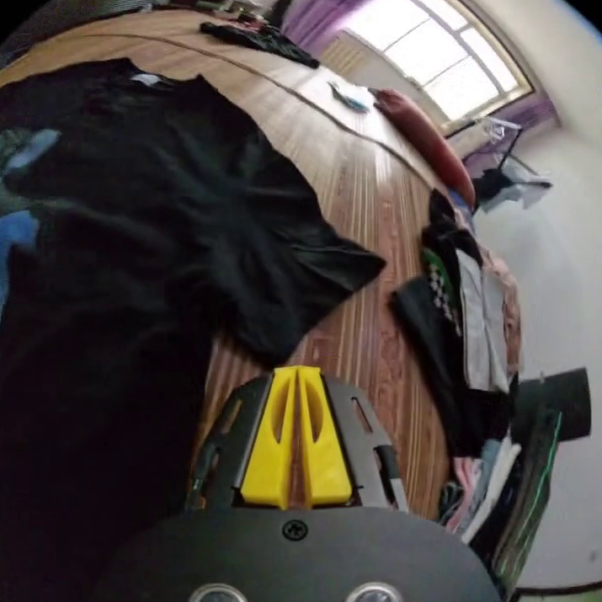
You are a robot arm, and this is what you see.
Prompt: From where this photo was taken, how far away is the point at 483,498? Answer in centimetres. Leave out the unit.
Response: 22.4

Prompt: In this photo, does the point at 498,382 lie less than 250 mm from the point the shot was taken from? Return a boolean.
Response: false

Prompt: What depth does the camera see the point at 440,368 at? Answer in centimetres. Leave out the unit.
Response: 34.7

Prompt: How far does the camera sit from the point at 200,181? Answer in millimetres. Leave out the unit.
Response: 276

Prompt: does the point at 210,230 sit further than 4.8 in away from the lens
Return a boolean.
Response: true

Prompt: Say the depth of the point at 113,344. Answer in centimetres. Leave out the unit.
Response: 16.4

